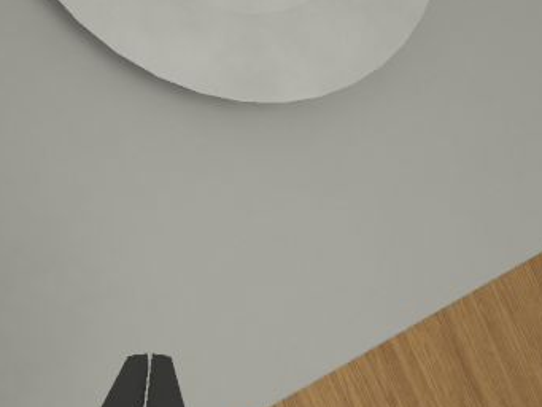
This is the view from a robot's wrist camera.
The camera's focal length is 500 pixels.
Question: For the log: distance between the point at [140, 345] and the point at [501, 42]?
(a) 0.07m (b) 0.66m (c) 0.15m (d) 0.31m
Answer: d

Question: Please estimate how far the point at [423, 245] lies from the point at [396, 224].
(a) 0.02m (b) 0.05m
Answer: a

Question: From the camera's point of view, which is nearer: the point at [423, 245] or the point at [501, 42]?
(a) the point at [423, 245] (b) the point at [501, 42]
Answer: a

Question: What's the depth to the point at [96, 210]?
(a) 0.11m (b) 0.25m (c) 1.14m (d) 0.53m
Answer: b

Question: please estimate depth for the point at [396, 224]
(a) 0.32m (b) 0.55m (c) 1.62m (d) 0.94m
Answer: a

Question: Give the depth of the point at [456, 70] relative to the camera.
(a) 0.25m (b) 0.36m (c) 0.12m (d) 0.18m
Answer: b

